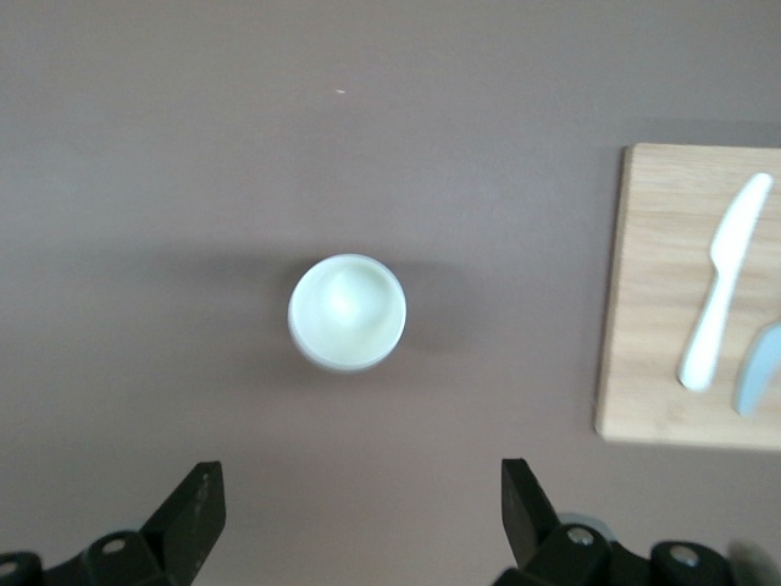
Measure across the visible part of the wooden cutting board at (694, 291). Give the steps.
True size: about 23.5 cm
Opposite edges: (688, 443), (700, 146)
Size in pixels = sqrt((700 - 688)^2 + (443 - 146)^2) = 297 px
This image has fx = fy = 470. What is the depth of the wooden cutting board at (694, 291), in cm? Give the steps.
Depth = focal length * true size / size in pixels = 470 * 23.5 / 297 = 37.2 cm
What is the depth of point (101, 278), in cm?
39.4
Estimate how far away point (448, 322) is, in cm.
38.9
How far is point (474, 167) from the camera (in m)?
0.373
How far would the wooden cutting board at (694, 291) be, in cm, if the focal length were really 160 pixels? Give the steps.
Depth = focal length * true size / size in pixels = 160 * 23.5 / 297 = 12.7 cm
